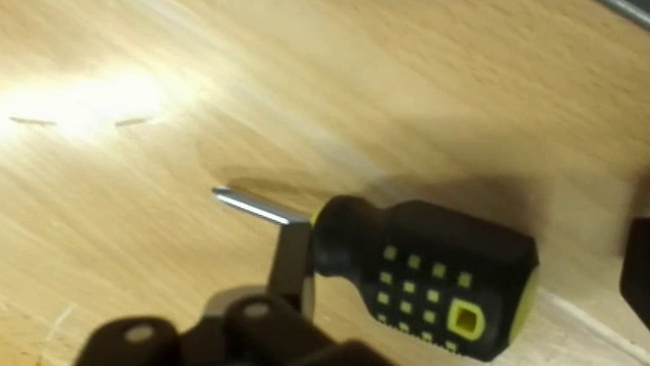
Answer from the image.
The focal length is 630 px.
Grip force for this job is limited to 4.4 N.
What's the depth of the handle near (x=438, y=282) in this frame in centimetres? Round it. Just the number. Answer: 15
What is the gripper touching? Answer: It looks like a screwdriver.
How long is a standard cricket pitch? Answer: A cricket pitch is about 20 metres long, or 22 yards.
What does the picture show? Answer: A stubby black and yellow screwdriver by a dark gripper, over a pale wooden surface.
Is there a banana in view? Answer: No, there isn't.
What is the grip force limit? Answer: 4.4 N.
